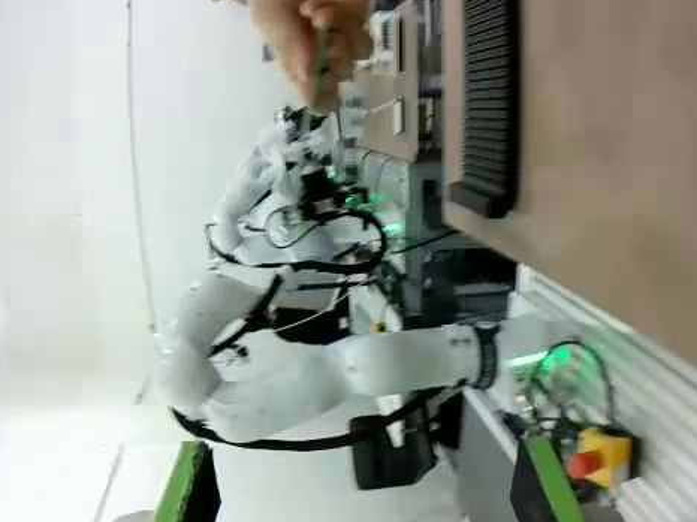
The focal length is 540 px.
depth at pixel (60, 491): 3.2 m
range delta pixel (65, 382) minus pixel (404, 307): 2.5 m
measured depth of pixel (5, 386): 4.5 m
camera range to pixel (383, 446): 2.7 m
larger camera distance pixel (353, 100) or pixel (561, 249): pixel (353, 100)
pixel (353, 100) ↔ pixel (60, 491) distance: 3.3 m
